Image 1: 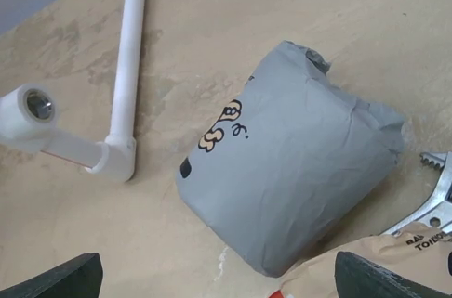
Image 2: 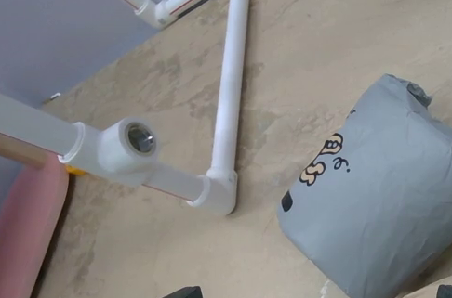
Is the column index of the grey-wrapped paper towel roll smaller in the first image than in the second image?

yes

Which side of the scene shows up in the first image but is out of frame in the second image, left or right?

right

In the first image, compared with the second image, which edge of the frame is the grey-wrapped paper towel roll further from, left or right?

right

